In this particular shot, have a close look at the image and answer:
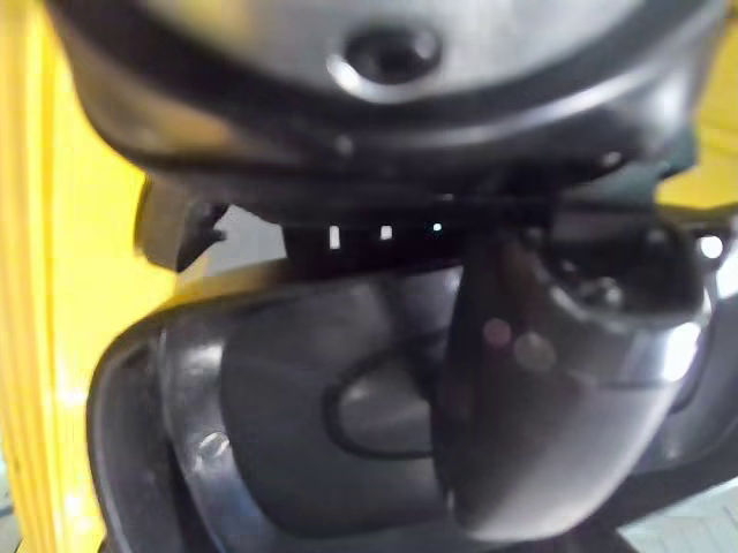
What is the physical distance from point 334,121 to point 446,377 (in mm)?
55

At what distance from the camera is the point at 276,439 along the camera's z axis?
10.0 centimetres

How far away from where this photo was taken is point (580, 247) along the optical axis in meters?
0.050

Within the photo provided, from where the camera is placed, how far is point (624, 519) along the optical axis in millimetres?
134

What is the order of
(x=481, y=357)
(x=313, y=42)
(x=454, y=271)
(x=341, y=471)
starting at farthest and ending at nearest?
(x=341, y=471)
(x=454, y=271)
(x=481, y=357)
(x=313, y=42)

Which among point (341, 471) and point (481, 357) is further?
point (341, 471)

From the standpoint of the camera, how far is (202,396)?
0.092 metres

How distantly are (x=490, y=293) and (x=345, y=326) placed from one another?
0.042m

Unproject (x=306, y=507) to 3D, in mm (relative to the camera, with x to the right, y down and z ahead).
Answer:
(-25, 67, 108)

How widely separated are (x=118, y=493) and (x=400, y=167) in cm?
9.4

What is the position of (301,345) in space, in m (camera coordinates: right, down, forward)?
(-0.022, 0.013, 0.092)

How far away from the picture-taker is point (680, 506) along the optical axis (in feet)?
0.506

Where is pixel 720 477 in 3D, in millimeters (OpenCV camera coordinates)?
(145, 79, 147)

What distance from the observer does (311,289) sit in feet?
0.275

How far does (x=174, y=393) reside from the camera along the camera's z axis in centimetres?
8.7

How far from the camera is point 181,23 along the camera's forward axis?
0.133ft

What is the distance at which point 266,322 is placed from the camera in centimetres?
9.0

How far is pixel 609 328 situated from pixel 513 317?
0.53 inches

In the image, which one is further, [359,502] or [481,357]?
[359,502]

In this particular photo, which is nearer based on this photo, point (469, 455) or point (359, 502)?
point (469, 455)

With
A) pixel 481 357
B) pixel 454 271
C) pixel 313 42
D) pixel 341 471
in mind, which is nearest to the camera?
pixel 313 42

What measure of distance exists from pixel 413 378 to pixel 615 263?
0.062 meters
